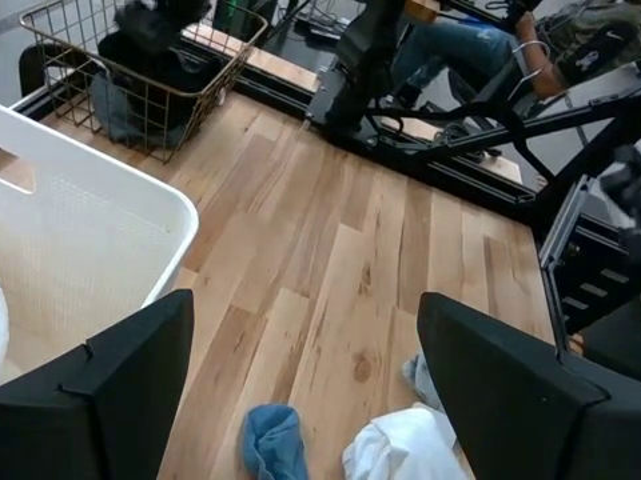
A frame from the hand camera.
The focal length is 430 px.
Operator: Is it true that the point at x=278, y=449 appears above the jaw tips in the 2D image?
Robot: No.
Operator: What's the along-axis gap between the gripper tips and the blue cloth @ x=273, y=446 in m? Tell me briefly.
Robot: Looks like 0.184 m.
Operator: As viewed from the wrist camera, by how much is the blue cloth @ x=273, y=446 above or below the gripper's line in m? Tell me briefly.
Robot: Roughly 0.226 m down.
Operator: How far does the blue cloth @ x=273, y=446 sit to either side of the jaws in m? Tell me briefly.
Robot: 0.007 m to the left.
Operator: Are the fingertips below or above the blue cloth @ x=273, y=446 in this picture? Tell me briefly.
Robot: The fingertips appear above the blue cloth @ x=273, y=446 in the picture.
